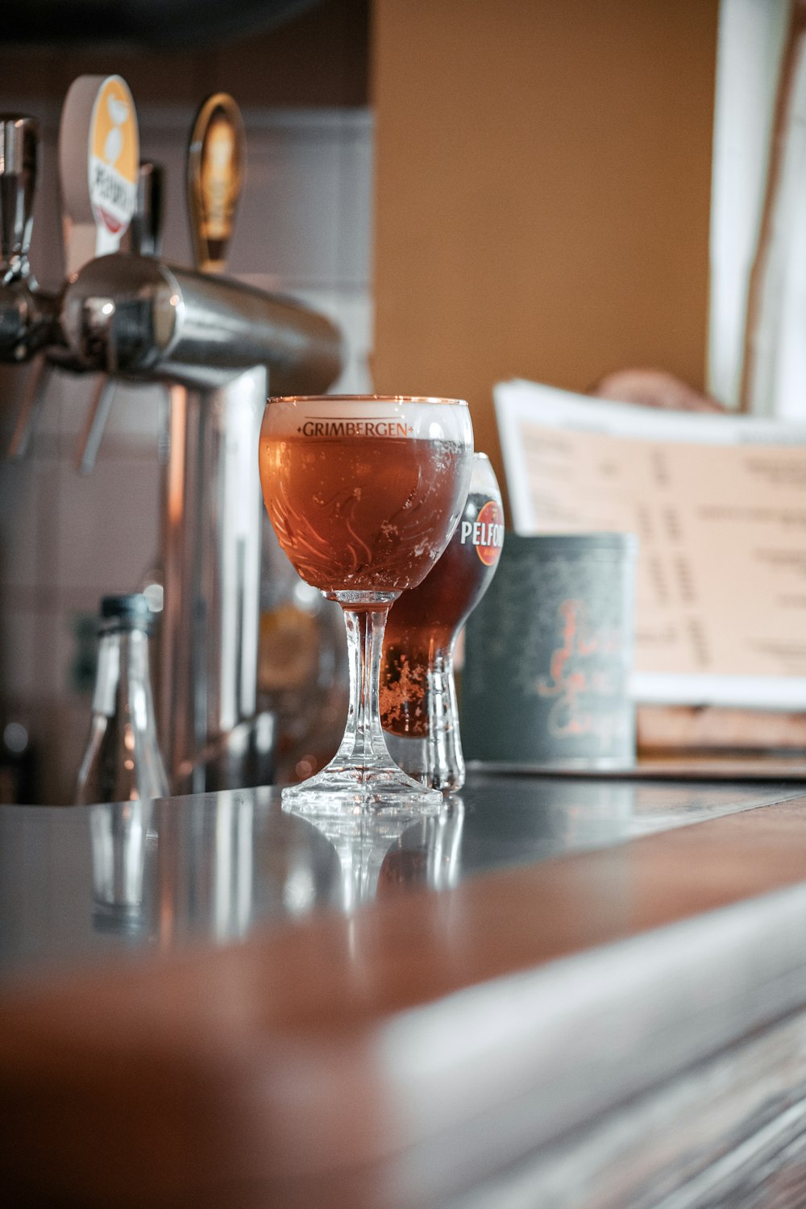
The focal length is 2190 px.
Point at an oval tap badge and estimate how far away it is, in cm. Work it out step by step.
Location: (114, 156)
Edge pixels: (113, 234), (114, 76)
Size in pixels = sqrt((114 - 113)^2 + (234 - 76)^2) = 158 px
Actual size ≈ 8.5 cm
Depth = focal length * actual size / size in pixels = 2190 * 8.5 / 158 = 117.8 cm
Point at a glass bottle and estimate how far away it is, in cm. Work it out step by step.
Location: (122, 710)
Edge pixels: (120, 799), (125, 596)
Size in pixels = sqrt((125 - 120)^2 + (799 - 596)^2) = 203 px
Actual size ≈ 10.8 cm
Depth = focal length * actual size / size in pixels = 2190 * 10.8 / 203 = 116.5 cm
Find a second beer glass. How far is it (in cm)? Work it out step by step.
Location: (365, 548)
Edge pixels: (362, 809), (365, 396)
Size in pixels = sqrt((365 - 362)^2 + (809 - 396)^2) = 413 px
Actual size ≈ 17.5 cm
Depth = focal length * actual size / size in pixels = 2190 * 17.5 / 413 = 92.8 cm
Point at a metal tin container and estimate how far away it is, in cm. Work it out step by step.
Location: (552, 654)
Edge pixels: (530, 763), (576, 533)
Size in pixels = sqrt((576 - 530)^2 + (763 - 533)^2) = 235 px
Actual size ≈ 12.4 cm
Depth = focal length * actual size / size in pixels = 2190 * 12.4 / 235 = 115.6 cm
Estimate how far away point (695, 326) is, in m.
1.597
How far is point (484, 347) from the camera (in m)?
1.621
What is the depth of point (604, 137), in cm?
161.8
